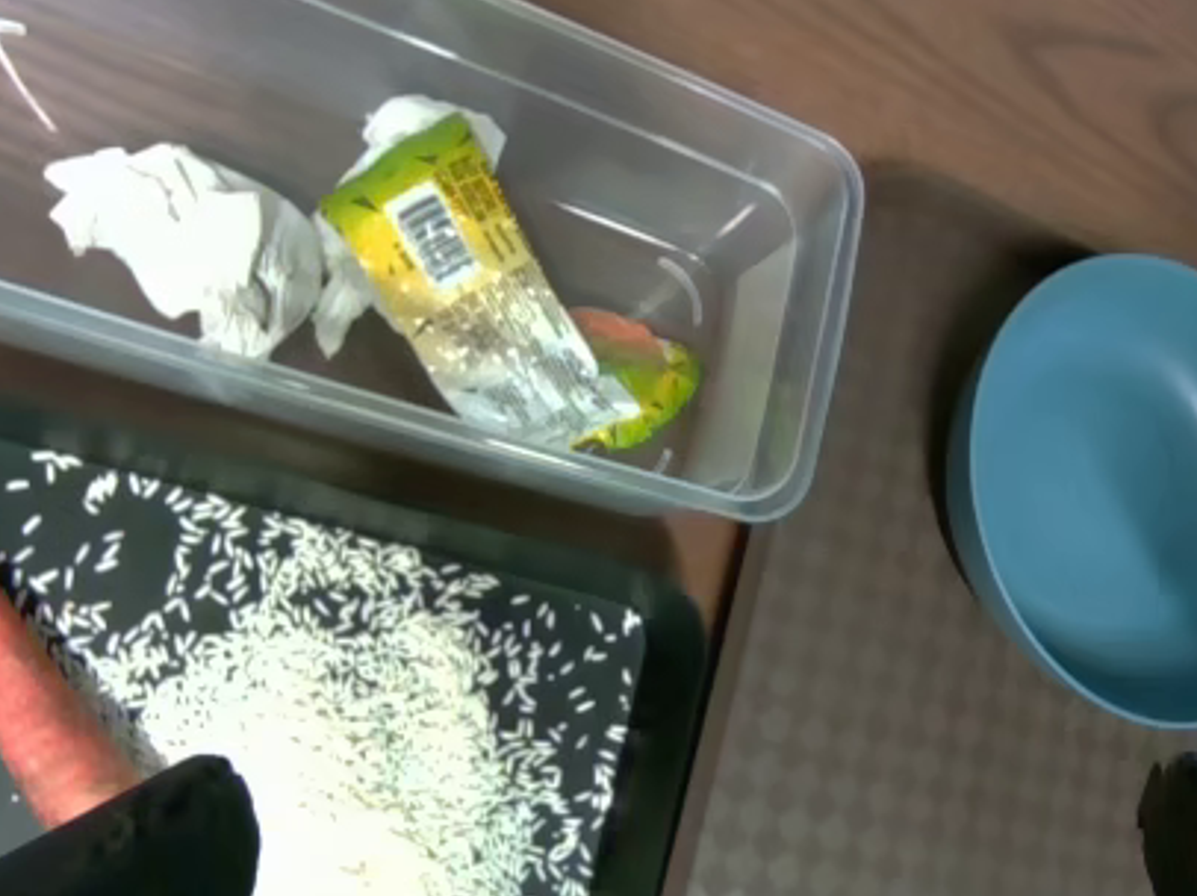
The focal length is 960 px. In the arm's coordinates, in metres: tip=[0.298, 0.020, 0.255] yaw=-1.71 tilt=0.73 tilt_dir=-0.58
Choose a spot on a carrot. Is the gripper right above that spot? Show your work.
Carrot: pixel (69, 764)
Where the gripper would land: (424, 693)
Error right in the picture ≈ -0.103 m
Error up in the picture ≈ -0.020 m
Picture right, in the arm's axes = (cos(yaw), sin(yaw)) = (cos(-1.71), sin(-1.71)) = (-0.139, -0.990)
Picture up, in the arm's axes = (-sin(yaw), cos(yaw)) = (0.990, -0.139)
Move = error right * picture right + error up * picture up = -0.103 * (-0.139, -0.990) + (-0.020) * (0.990, -0.139) = (-0.005, 0.105) m
Target = tip + move = (0.298, 0.020) + (-0.005, 0.105) = (0.293, 0.125) m
Distance to move = sqrt((-0.005)^2 + 0.105^2) = 0.105 m
Lined up (within 0.02 m)? 0.105 >= 0.02, so no
